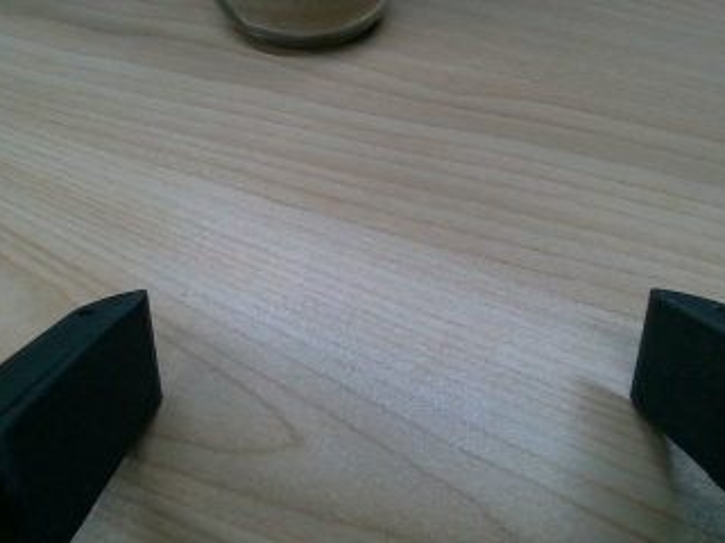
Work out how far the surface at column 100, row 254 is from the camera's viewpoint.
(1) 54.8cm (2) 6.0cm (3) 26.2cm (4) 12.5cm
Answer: 4
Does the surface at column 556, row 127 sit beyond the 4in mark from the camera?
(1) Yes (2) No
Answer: 1
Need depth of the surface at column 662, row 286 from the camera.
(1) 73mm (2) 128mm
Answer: 2
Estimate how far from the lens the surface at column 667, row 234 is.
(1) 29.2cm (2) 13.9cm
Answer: 2
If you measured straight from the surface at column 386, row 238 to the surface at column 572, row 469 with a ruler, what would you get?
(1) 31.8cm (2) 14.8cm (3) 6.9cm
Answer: 3
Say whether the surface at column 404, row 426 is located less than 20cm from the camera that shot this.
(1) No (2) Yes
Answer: 2
